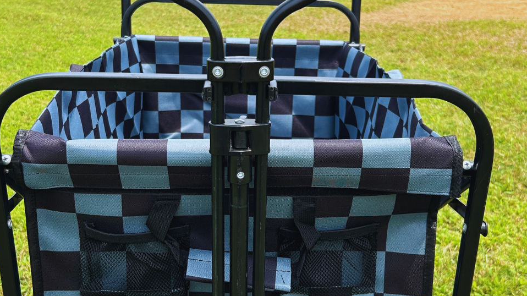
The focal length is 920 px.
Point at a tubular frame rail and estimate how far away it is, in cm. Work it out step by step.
Position in the image: (238, 2)
Opposite edges: (127, 6), (357, 18)
Size in pixels = √((357 − 127)² + (18 − 6)²) = 230 px
Real size ≈ 41.3 cm
Distance from the camera = focal length × real size / size in pixels = 920 × 41.3 / 230 = 165.2 cm
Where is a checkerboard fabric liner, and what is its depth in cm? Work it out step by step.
Position in the image: (169, 165)
Opposite edges: (26, 212), (432, 226)
Size in pixels = √((432 − 26)² + (226 − 212)²) = 406 px
Real size ≈ 43.8 cm
Distance from the camera = focal length × real size / size in pixels = 920 × 43.8 / 406 = 99.3 cm
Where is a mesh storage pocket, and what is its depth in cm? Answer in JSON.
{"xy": [133, 282], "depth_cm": 100.1}
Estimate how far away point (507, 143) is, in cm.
231.2
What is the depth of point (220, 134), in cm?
87.9
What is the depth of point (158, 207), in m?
0.962
